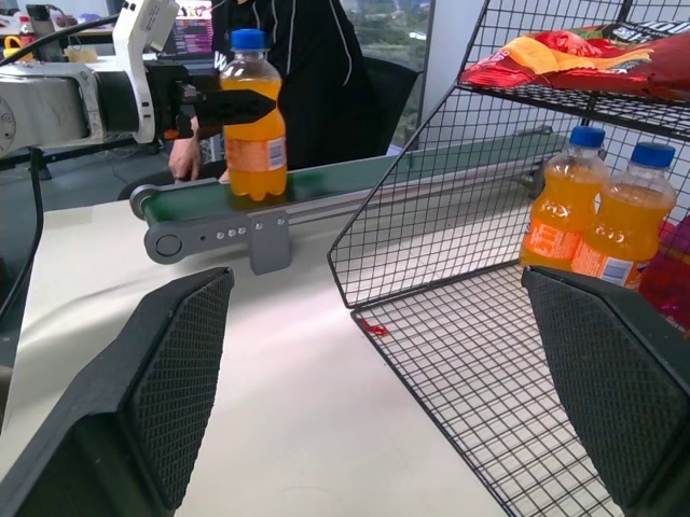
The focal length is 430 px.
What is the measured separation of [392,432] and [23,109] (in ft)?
1.086

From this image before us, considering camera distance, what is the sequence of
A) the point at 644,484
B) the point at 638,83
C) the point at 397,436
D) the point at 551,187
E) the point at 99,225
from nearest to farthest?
the point at 644,484, the point at 638,83, the point at 397,436, the point at 551,187, the point at 99,225

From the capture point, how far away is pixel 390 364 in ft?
1.148

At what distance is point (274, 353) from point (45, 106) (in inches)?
9.73

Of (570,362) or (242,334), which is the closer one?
(570,362)

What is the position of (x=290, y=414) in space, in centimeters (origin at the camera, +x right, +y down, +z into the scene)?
(-3.5, 11.2, 30.4)

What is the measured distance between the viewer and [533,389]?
33.1cm

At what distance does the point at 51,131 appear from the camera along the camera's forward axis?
0.982ft

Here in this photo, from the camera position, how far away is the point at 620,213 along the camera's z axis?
0.362m

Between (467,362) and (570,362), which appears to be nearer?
(570,362)

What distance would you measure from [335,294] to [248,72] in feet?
0.753

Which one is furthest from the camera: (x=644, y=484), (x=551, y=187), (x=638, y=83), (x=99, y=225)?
(x=99, y=225)

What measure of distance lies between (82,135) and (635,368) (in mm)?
365

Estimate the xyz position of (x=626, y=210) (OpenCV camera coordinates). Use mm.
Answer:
(244, -40, 358)

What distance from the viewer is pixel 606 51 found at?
273 mm

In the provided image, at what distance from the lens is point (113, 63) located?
335 mm

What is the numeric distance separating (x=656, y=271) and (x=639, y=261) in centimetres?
5.3

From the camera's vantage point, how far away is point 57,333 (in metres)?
0.377

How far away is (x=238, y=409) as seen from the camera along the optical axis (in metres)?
0.306

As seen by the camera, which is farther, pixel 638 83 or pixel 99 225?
pixel 99 225

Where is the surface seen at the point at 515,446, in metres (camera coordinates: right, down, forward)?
(0.120, 0.128, 0.287)

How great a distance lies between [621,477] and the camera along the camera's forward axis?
68 millimetres
